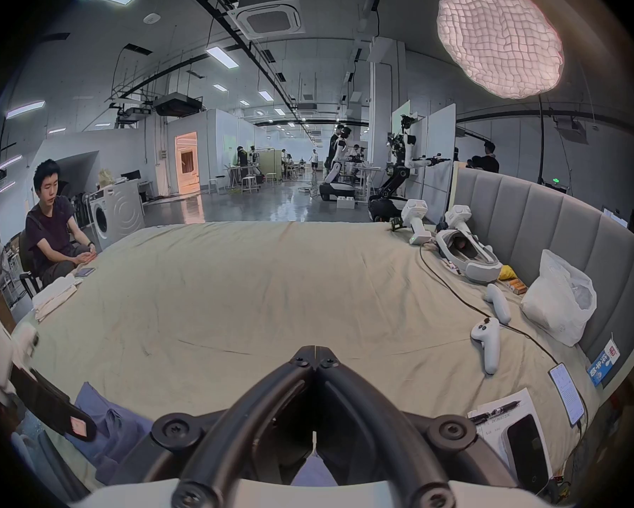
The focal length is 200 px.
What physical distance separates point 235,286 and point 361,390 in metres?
0.47

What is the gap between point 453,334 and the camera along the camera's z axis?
1.077 feet

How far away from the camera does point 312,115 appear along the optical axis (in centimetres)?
606.7

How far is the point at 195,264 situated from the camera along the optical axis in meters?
0.57

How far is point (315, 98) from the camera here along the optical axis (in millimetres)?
5759

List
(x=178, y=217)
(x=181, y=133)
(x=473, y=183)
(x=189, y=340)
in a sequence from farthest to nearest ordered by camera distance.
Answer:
(x=181, y=133), (x=178, y=217), (x=473, y=183), (x=189, y=340)

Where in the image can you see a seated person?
(51,230)

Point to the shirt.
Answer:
(107, 421)

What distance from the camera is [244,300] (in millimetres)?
430

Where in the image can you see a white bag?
[557,300]

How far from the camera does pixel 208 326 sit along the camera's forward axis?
0.35m

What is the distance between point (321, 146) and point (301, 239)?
634.5 cm

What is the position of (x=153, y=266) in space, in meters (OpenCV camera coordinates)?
(-0.570, 0.039, 0.548)

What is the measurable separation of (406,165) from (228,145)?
6229 mm

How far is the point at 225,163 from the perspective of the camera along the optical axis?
5979 millimetres

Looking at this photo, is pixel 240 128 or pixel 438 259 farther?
pixel 240 128

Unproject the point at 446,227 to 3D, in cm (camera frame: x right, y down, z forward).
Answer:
(61.6, -13.2, 82.4)

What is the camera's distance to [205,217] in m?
3.20

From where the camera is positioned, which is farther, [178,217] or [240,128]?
[240,128]

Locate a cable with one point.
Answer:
[471,306]

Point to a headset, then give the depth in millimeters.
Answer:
(468, 253), 631 millimeters

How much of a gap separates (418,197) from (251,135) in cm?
592.4
